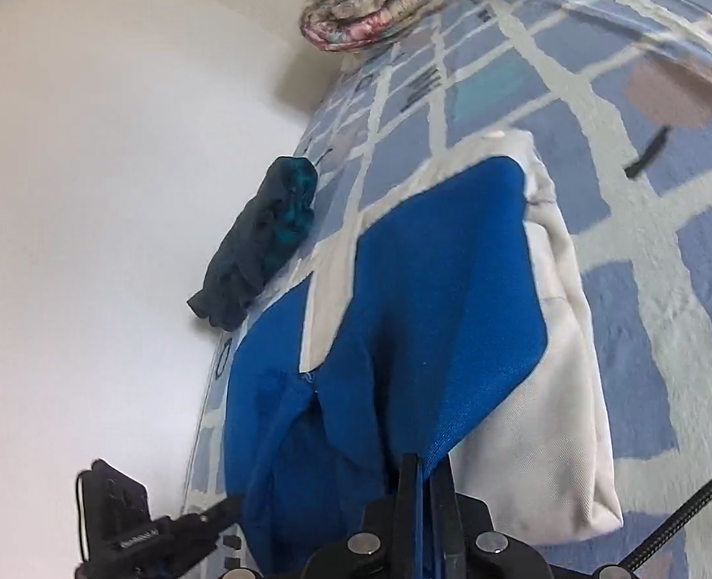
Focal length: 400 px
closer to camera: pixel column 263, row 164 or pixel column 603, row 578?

The nearer one is pixel column 603, row 578.

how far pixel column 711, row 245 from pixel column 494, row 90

It comes to 0.339 m.

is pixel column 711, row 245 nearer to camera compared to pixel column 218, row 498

Yep.

